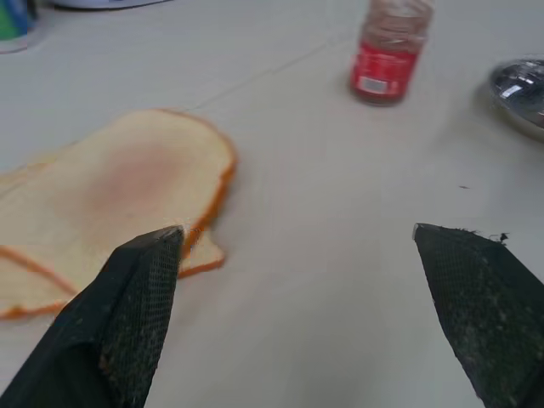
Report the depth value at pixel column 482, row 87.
13.8 inches
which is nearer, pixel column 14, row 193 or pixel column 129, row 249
pixel column 129, row 249
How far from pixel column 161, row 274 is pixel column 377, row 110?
11.3 inches
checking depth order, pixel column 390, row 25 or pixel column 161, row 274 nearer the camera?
pixel column 161, row 274
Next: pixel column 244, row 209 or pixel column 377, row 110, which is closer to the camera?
pixel column 244, row 209
